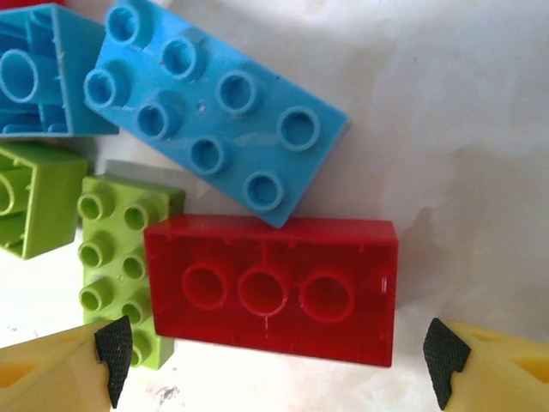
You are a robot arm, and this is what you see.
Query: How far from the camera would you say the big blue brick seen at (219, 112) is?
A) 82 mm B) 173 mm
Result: A)
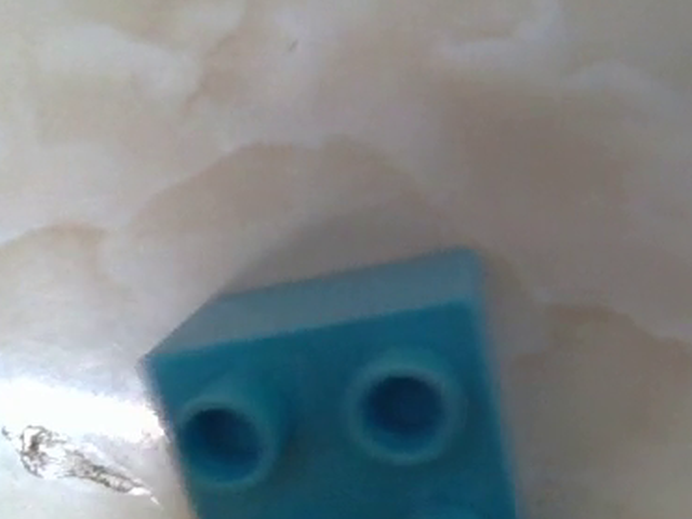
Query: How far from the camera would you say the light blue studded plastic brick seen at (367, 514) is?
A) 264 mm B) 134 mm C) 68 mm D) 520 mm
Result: C)
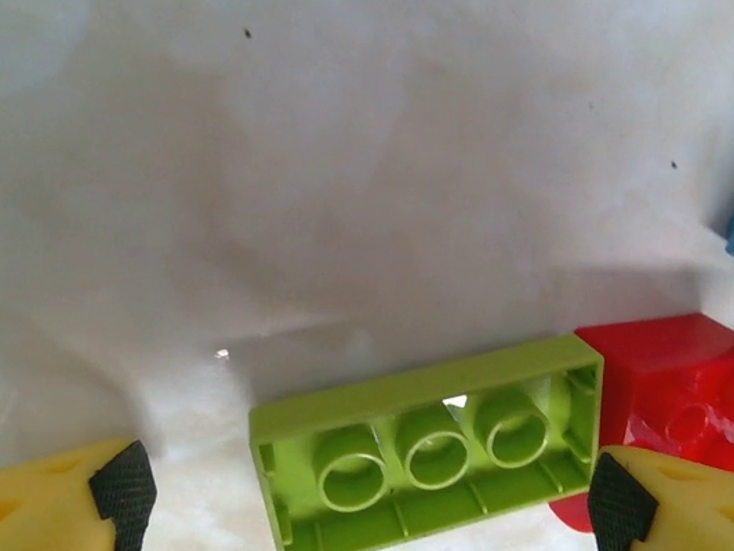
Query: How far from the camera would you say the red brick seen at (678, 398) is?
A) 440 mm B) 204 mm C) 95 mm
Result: C)
